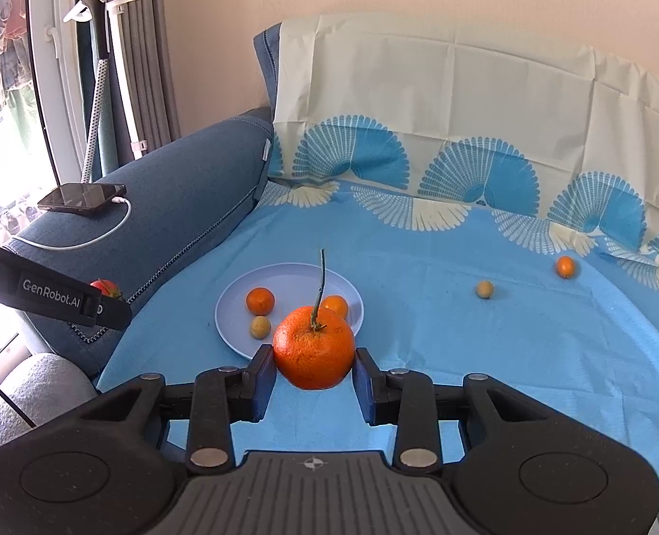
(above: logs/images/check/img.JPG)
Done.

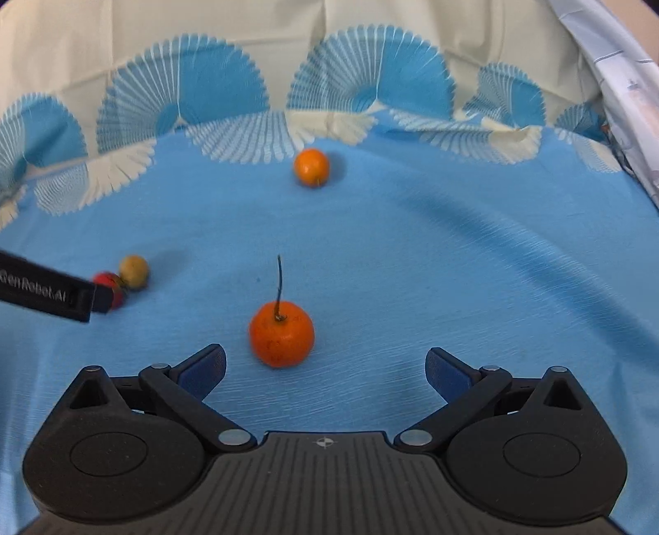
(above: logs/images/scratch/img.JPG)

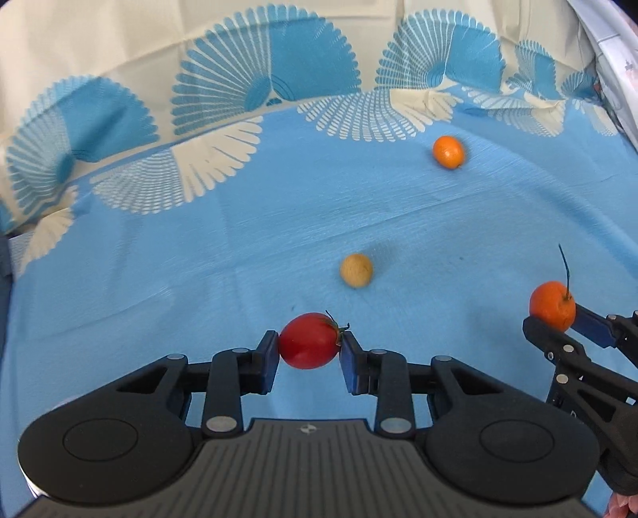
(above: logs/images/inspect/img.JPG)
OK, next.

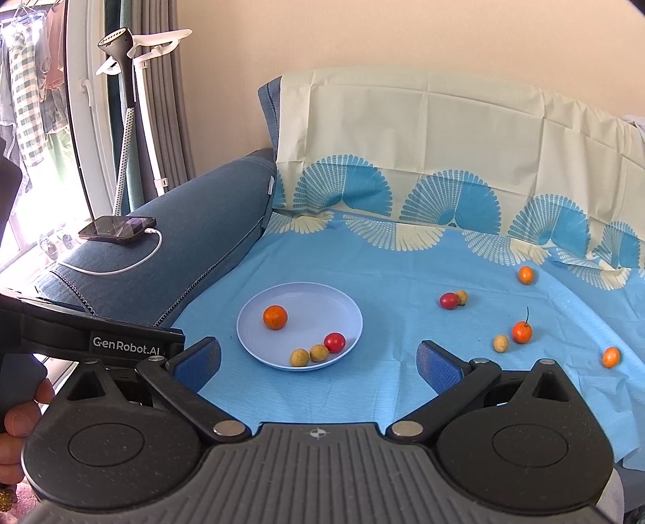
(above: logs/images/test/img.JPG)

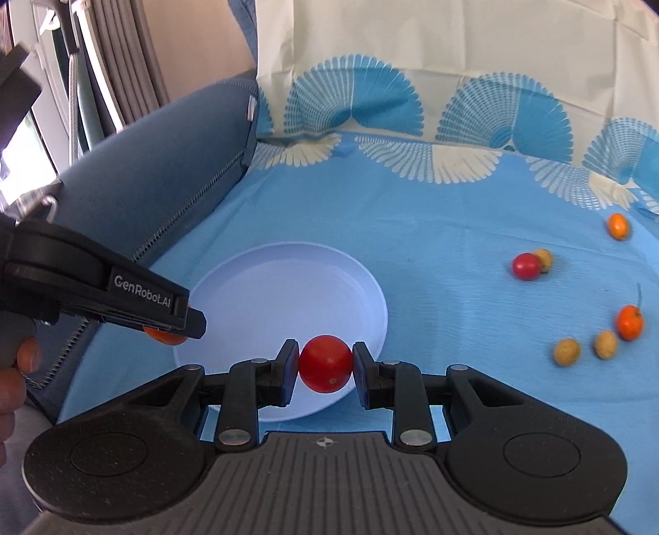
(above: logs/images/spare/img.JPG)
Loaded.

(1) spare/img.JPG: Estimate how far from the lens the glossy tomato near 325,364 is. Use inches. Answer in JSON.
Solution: {"estimate_in": 5.0}
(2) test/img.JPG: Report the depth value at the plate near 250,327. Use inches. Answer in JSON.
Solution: {"estimate_in": 18.6}
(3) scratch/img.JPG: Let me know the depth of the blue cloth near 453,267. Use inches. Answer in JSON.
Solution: {"estimate_in": 8.8}
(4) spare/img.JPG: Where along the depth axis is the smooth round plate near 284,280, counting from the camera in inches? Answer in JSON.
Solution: {"estimate_in": 12.6}
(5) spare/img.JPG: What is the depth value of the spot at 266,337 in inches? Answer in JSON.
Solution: {"estimate_in": 10.9}
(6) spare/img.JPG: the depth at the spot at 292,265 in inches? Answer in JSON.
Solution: {"estimate_in": 13.0}
